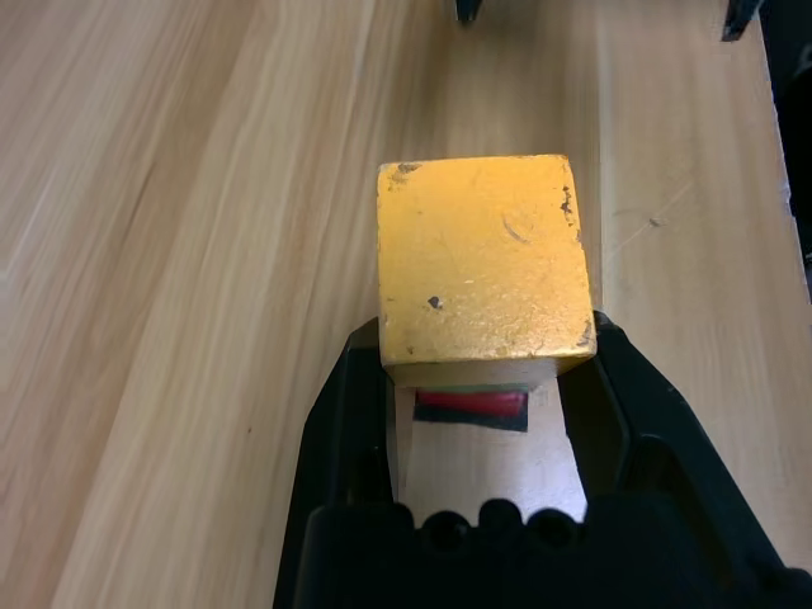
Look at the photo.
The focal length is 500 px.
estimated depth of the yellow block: 10 cm.
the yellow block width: 4 cm.
